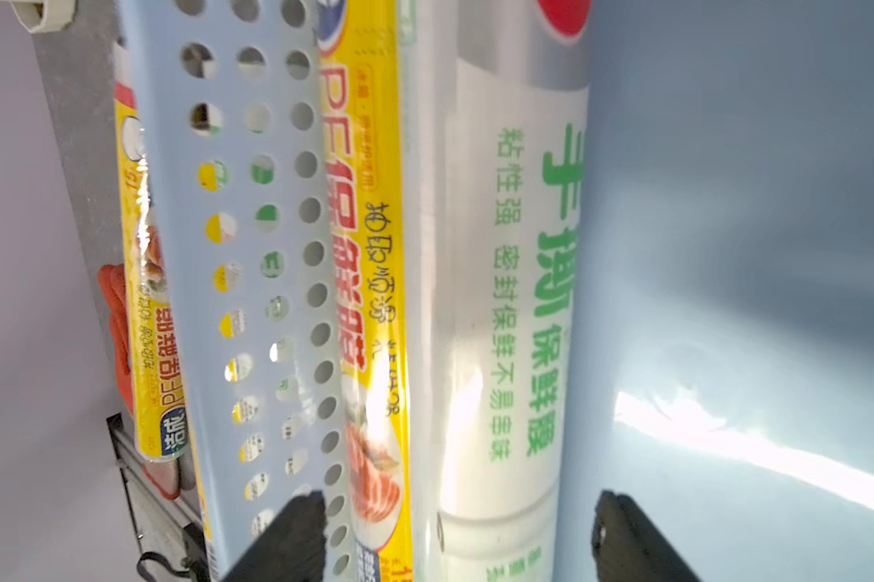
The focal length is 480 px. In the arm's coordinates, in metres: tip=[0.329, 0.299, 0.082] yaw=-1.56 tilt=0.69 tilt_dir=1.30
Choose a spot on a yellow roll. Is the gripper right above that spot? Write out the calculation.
Yellow roll: pixel (368, 212)
Where the gripper would land: (550, 430)
Gap right in the picture ≈ -0.059 m
Gap up in the picture ≈ 0.048 m
Picture right, in the arm's axes = (cos(yaw), sin(yaw)) = (cos(-1.56), sin(-1.56)) = (0.011, -1.000)
Picture up, in the arm's axes = (-sin(yaw), cos(yaw)) = (1.000, 0.011)
Move = gap right * picture right + gap up * picture up = -0.059 * (0.011, -1.000) + 0.048 * (1.000, 0.011) = (0.047, 0.060) m
Goal = tip + move = (0.329, 0.299) + (0.047, 0.060) = (0.376, 0.359) m
Length of the move = sqrt(0.047^2 + 0.060^2) = 0.076 m
Lined up (within 0.02 m)? 0.076 >= 0.02, so no
